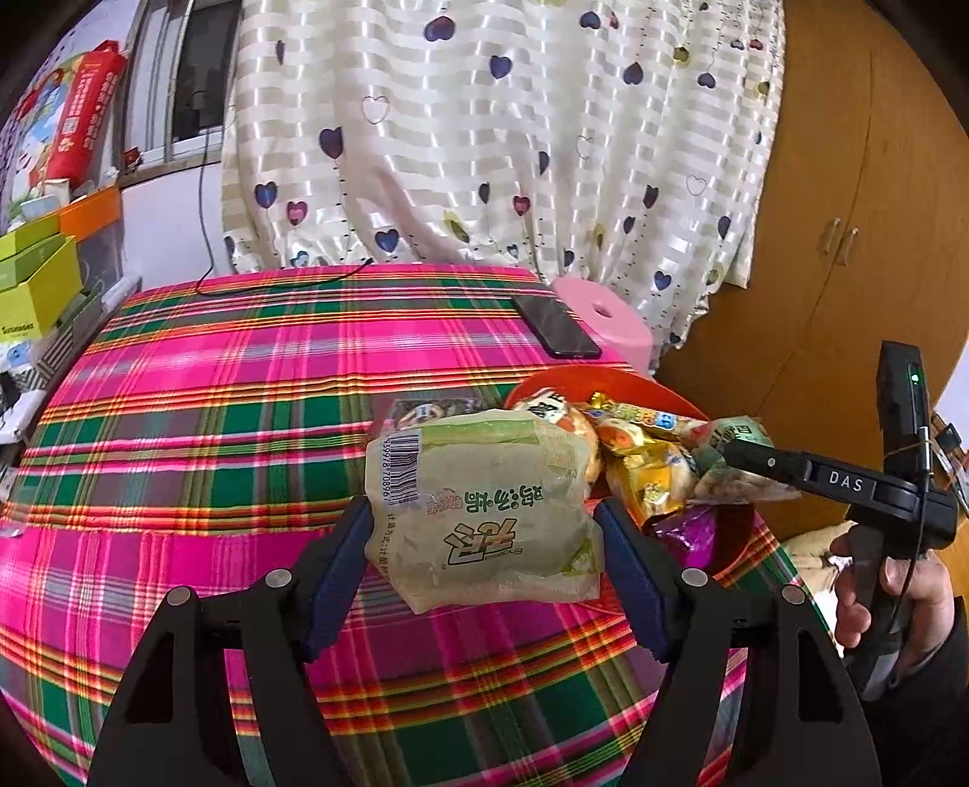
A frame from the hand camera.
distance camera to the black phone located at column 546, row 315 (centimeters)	51.1
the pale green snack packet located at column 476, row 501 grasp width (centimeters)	6.4
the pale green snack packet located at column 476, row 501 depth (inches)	4.1
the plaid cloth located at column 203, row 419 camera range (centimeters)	26.8
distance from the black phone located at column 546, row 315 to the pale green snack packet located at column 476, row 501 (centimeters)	44.6
